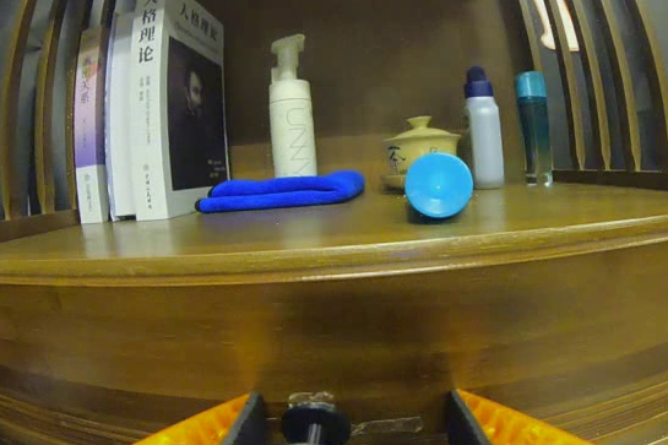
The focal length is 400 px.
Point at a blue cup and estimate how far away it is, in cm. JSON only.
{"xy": [438, 184], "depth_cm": 17.7}
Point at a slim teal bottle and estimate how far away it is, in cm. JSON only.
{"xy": [533, 126], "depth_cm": 38.6}
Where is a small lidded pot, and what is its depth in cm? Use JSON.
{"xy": [421, 140], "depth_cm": 36.0}
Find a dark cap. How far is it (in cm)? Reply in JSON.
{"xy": [478, 85], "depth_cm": 36.0}
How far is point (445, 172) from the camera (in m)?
0.177
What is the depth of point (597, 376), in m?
0.138
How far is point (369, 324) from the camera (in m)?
0.136
